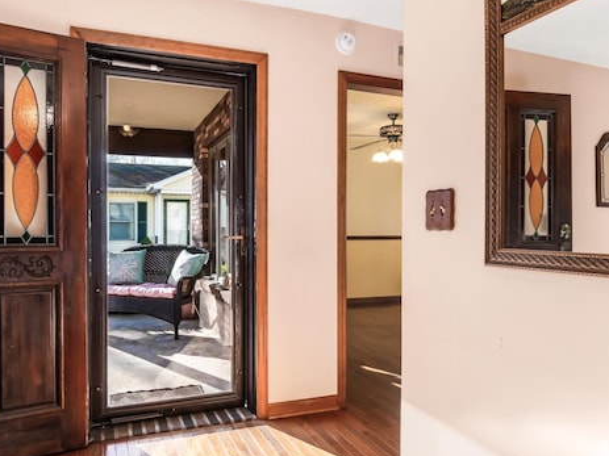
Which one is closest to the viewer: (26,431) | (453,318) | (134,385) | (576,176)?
(576,176)

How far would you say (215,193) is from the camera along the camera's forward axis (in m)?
3.18

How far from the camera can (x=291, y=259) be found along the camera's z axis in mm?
2756

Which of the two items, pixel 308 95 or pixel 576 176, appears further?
pixel 308 95

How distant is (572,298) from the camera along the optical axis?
1128 mm

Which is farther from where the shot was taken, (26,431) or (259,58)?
(259,58)

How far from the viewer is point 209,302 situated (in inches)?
139

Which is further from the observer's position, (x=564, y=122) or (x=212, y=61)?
(x=212, y=61)

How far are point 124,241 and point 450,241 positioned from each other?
135 inches

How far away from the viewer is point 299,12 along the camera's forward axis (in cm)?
275

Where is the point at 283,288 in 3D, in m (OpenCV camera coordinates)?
(-0.14, 0.38, 2.73)

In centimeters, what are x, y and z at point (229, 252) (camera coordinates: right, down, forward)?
(-51, 17, 289)

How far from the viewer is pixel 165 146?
3.97 meters

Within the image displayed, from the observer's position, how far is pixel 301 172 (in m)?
2.77

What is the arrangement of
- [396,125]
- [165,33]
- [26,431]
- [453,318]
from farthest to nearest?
[396,125] > [165,33] > [26,431] > [453,318]

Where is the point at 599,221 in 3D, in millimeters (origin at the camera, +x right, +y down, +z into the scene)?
(656, -15, 1057)

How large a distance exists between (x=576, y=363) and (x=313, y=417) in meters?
1.92

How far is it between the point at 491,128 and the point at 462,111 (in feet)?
0.47

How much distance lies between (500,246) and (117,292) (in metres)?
3.63

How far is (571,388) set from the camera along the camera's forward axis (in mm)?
1140

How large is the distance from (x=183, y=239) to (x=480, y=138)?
3174 mm

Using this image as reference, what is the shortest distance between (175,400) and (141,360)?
0.85m

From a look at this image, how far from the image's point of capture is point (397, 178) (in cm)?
662
